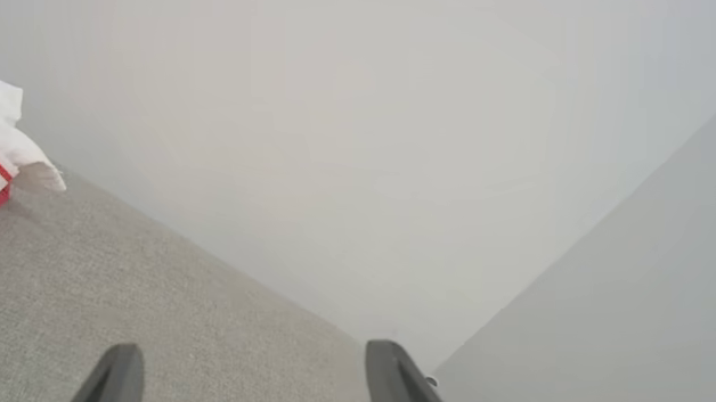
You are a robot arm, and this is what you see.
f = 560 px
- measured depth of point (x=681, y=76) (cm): 60.7
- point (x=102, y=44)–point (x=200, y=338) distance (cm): 30.2
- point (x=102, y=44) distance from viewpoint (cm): 46.2
